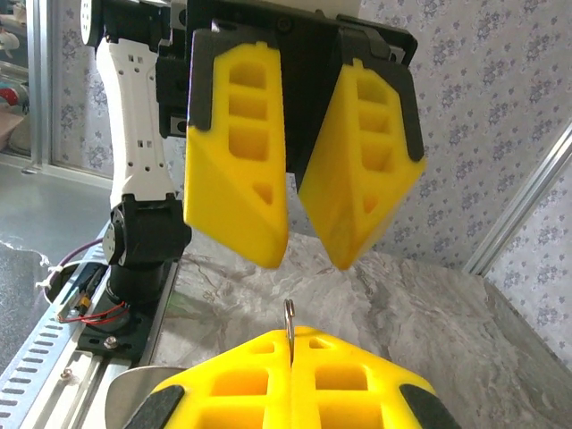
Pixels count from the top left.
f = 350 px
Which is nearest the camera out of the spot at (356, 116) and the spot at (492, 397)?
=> the spot at (356, 116)
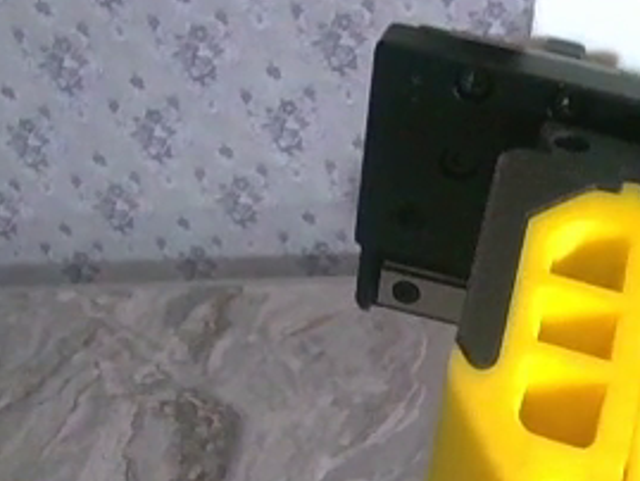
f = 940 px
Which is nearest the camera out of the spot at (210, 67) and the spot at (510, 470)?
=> the spot at (510, 470)
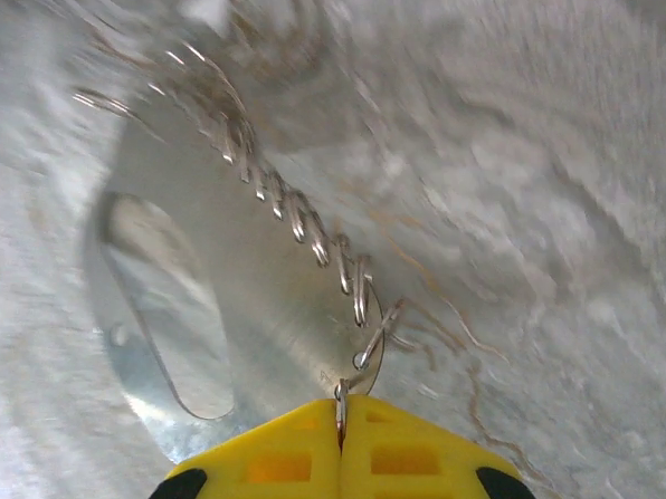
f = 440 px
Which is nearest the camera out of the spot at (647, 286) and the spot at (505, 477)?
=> the spot at (505, 477)
